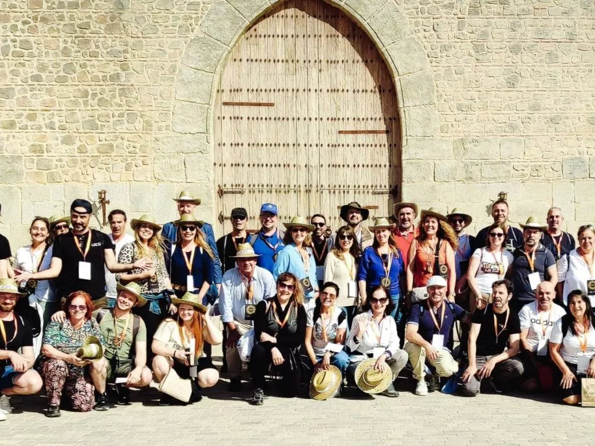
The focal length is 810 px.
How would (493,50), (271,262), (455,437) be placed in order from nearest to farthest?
(455,437)
(271,262)
(493,50)

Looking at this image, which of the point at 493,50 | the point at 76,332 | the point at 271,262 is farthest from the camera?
the point at 493,50

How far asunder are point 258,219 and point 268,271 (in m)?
3.55

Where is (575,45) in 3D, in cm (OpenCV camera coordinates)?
(370, -237, 1061)

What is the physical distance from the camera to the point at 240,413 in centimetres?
632

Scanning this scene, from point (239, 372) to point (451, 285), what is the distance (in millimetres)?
2099

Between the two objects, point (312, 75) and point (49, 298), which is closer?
point (49, 298)

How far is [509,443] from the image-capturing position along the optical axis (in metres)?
5.31

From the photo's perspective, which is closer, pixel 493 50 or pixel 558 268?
pixel 558 268

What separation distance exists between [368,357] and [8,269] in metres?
3.17

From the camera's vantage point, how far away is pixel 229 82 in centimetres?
1100

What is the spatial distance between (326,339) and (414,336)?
0.76 m

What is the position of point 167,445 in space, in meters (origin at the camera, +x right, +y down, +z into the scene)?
(-0.85, 1.46, 5.40)

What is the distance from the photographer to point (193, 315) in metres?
6.94

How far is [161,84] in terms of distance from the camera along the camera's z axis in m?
10.7

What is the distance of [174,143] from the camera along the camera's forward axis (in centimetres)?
1070

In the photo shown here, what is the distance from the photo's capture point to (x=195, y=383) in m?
6.78

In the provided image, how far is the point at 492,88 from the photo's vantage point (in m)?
10.6

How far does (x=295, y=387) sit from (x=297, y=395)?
0.25 ft

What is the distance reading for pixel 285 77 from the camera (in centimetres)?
1100

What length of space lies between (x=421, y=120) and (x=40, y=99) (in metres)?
4.95

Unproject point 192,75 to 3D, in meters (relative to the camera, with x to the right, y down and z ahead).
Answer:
(-1.36, -1.92, 10.70)
